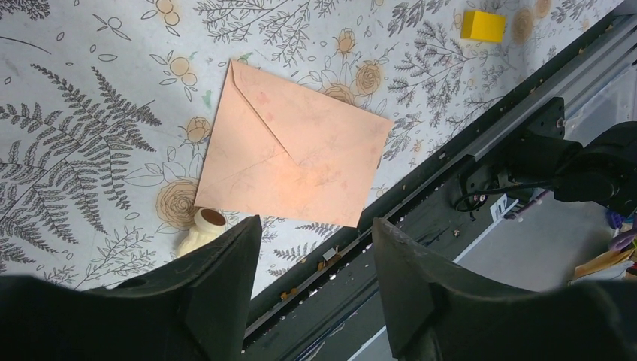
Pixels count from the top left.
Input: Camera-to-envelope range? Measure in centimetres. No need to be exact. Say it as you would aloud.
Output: twenty-seven centimetres
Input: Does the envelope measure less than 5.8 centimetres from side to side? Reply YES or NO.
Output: NO
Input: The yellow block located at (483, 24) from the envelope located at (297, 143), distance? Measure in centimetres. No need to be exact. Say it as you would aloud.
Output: twenty-three centimetres
